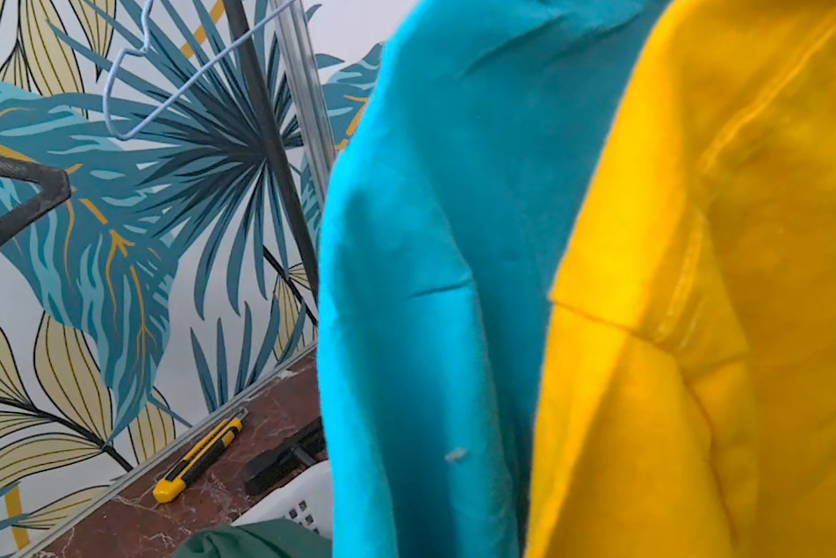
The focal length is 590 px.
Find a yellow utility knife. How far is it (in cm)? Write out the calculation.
Pixel: (223, 433)
Endpoints: (156, 499), (247, 413)
Size in pixels = √((247 − 156)² + (499 − 413)²) = 125 px
True size ≈ 15.0 cm
Depth = focal length × true size / size in pixels = 590 × 15.0 / 125 = 70.8 cm
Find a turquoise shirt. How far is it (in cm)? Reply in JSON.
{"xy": [457, 188], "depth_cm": 14.6}
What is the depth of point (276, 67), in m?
0.855
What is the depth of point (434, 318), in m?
0.143
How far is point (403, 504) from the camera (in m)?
0.154
